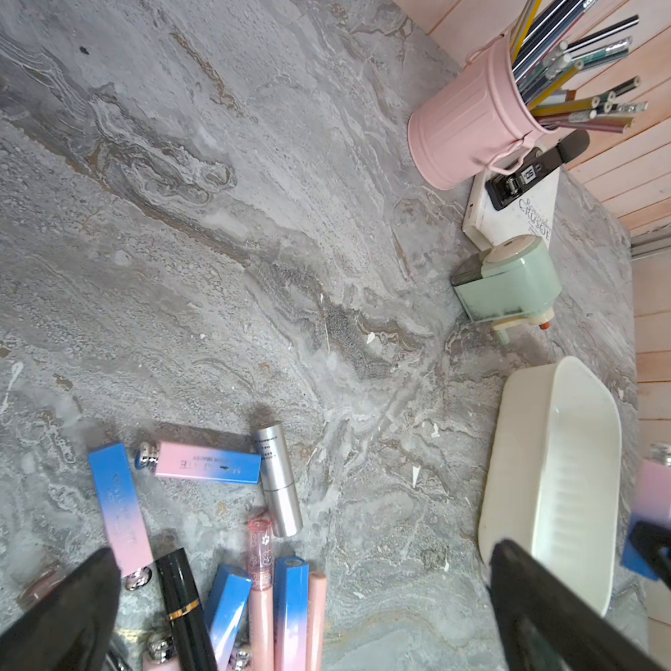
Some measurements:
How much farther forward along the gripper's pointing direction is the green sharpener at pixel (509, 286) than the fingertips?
To be level with the green sharpener at pixel (509, 286), the gripper must still advance 28.7 cm.
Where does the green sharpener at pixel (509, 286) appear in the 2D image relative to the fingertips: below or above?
In the 2D image, the green sharpener at pixel (509, 286) is above the fingertips.
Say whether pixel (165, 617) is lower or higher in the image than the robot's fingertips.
In the image, pixel (165, 617) appears lower than the robot's fingertips.
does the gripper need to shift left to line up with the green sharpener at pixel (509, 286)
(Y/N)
N
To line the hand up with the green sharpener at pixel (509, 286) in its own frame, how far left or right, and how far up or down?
To line the gripper up with the green sharpener at pixel (509, 286) in its own frame, it should move 19.7 cm right and 3.0 cm down.
